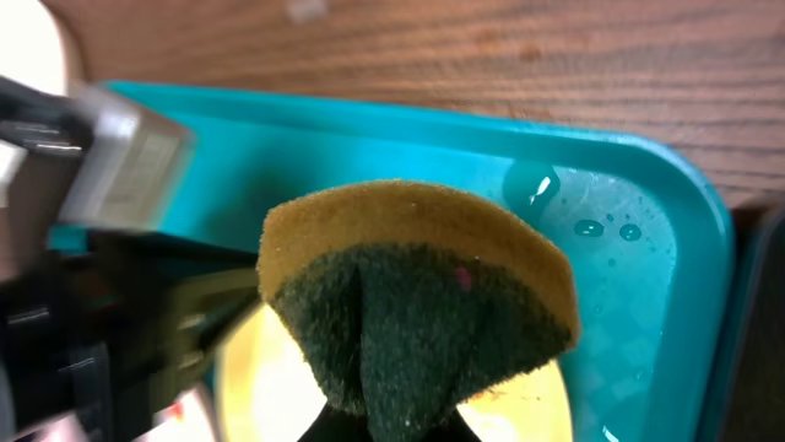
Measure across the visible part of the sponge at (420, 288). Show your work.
Actual size ≈ 4.5 cm
Opposite edges: (357, 184), (482, 388)
Size in pixels = sqrt((482 - 357)^2 + (388 - 184)^2) = 239 px
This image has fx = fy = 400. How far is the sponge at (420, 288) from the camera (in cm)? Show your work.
Depth = focal length * actual size / size in pixels = 400 * 4.5 / 239 = 7.5 cm
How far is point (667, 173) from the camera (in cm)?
15.7
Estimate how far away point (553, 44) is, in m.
0.187
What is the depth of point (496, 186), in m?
0.194
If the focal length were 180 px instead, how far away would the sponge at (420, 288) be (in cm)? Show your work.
Depth = focal length * actual size / size in pixels = 180 * 4.5 / 239 = 3.4 cm
